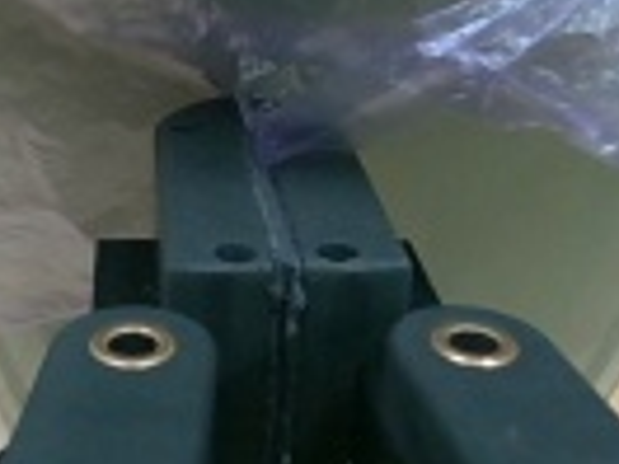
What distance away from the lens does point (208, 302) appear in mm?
81

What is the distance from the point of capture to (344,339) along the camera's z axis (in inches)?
3.33

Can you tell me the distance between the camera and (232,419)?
0.085 meters

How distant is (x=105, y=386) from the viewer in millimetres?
68

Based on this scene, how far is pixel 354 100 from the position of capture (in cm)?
9.7

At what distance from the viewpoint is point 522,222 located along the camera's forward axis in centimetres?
14.0
